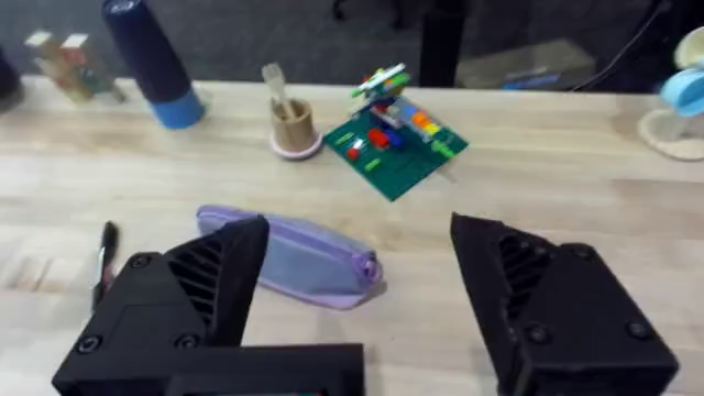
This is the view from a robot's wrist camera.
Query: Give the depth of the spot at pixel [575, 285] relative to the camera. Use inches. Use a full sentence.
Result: The distance between the lens and the spot at pixel [575, 285] is 4.7 in.
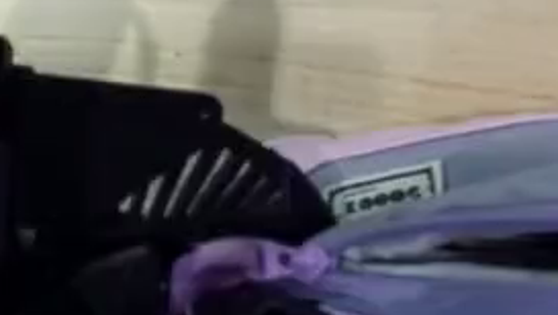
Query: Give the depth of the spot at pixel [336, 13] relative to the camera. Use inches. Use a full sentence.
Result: The distance between the lens and the spot at pixel [336, 13] is 12.0 in.
